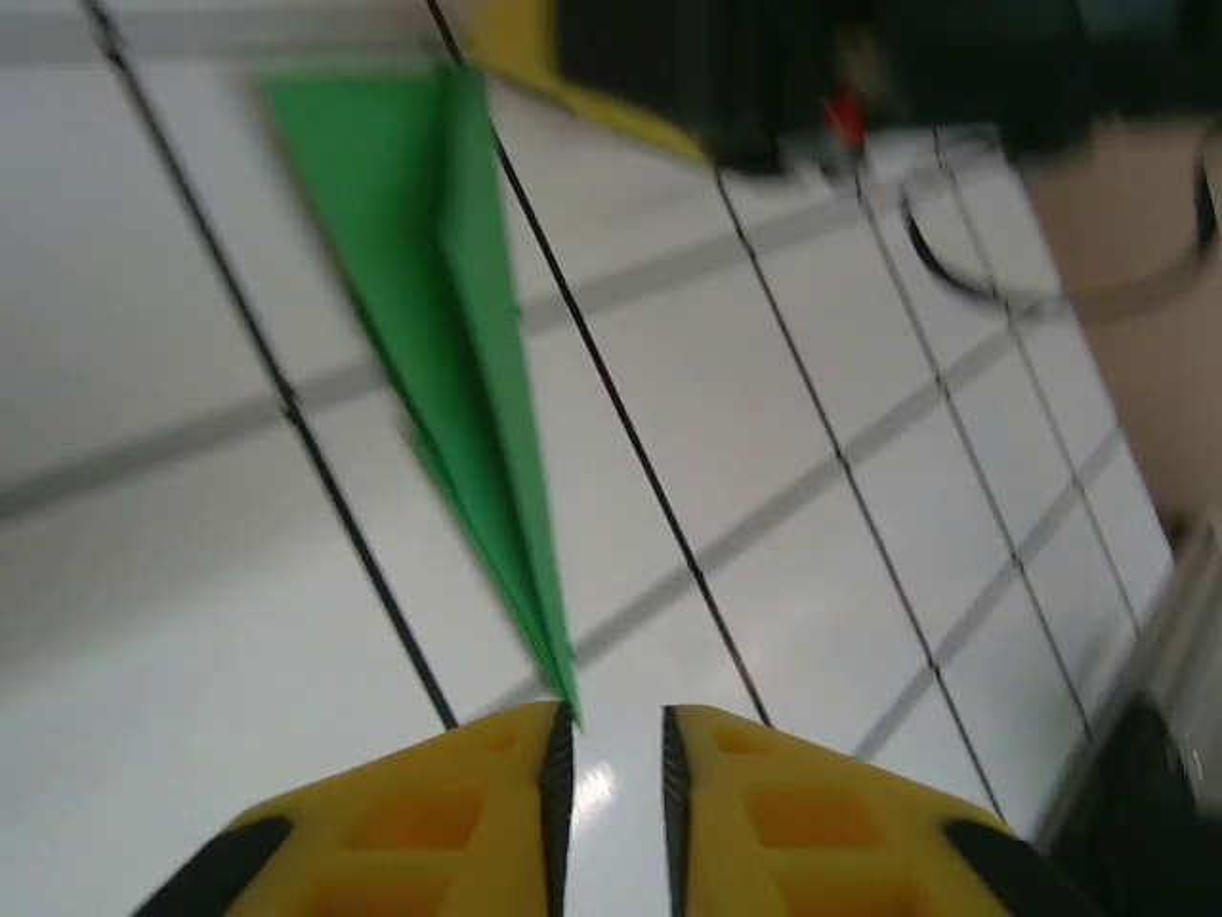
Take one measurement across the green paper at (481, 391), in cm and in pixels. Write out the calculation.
Actual size ≈ 17.9 cm
Endpoints: (367, 70), (566, 629)
Size in pixels = √((566 - 367)² + (629 - 70)²) = 593 px
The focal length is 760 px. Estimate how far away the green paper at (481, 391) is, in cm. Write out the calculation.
Depth = focal length × actual size / size in pixels = 760 × 17.9 / 593 = 22.9 cm
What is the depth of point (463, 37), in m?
0.25
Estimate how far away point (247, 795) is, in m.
0.17
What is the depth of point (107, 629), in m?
0.16
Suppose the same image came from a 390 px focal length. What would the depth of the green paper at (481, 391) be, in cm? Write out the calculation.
Depth = focal length × actual size / size in pixels = 390 × 17.9 / 593 = 11.8 cm
